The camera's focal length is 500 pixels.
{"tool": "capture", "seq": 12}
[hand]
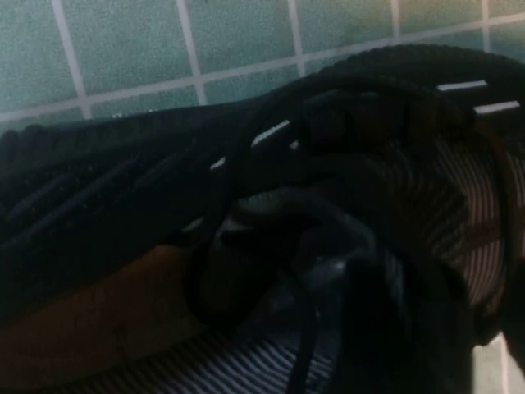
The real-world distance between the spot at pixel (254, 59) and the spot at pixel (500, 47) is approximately 10.9cm.
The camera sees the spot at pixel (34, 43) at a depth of 16.9cm.
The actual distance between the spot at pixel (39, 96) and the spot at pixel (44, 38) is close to 1.9cm.
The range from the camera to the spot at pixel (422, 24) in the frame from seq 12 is 20.4cm.
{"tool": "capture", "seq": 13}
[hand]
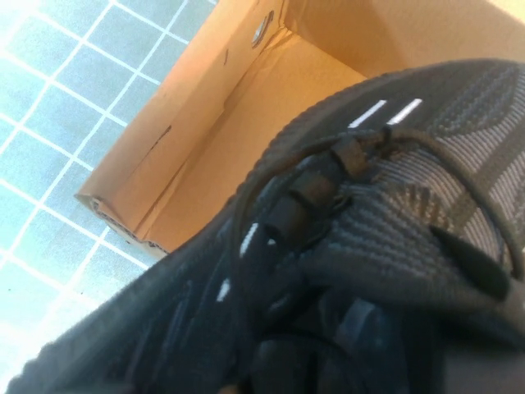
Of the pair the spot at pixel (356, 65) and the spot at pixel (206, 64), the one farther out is the spot at pixel (356, 65).
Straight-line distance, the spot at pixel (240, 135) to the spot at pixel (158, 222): 8.8cm.
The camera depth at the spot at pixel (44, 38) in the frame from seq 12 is 16.9cm.
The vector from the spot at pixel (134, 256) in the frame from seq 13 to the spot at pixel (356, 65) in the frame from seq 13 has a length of 21.8cm.
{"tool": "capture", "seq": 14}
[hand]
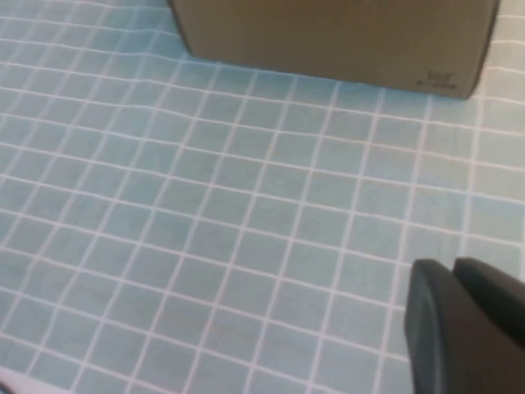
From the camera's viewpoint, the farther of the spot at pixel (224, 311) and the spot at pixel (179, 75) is the spot at pixel (179, 75).
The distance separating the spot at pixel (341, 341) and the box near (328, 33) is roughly 29.3cm.
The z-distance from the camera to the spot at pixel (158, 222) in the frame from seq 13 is 34.8cm.
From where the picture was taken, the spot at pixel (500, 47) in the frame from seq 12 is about 21.5cm away.
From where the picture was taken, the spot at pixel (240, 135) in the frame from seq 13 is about 36.8cm away.
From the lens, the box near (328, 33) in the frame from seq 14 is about 49.3cm away.
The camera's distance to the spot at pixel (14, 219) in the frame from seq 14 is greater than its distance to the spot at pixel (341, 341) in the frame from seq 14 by 12.0cm.
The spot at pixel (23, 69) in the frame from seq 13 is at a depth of 37.6cm.
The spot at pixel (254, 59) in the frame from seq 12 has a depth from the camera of 18.9cm.
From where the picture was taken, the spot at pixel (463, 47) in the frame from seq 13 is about 30.5cm away.
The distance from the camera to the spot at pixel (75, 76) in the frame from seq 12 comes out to 17.4cm.
